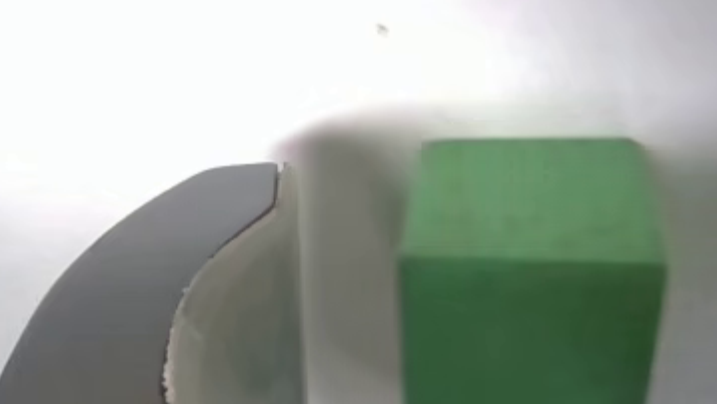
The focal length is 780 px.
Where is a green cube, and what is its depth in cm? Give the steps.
Location: (530, 251)
Opposite edges: (400, 294), (662, 294)
Size in the image = 662 - 400 = 262 px
Physical size ≈ 3.6 cm
Depth = focal length · physical size / size in the image = 780 · 3.6 / 262 = 10.7 cm
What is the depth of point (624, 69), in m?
0.135
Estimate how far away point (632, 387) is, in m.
0.116
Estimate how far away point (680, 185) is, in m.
0.145
